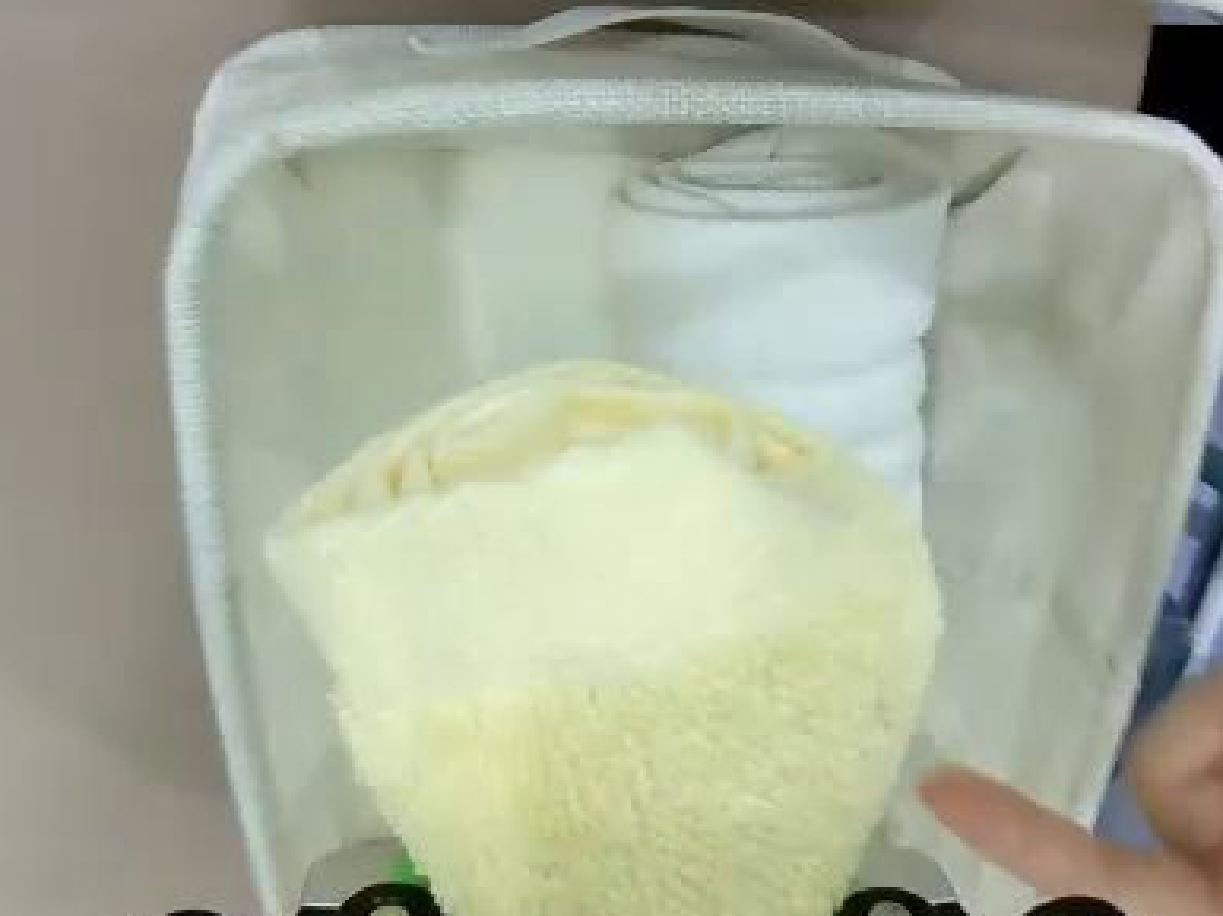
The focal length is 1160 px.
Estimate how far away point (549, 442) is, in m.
0.115
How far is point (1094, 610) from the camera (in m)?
0.290
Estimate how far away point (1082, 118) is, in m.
0.204
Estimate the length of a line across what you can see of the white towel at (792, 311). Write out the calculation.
Real size ≈ 7.5 cm
Opposite edges: (611, 296), (930, 324)
Size in pixels = √((930 − 611)² + (324 − 296)²) = 320 px
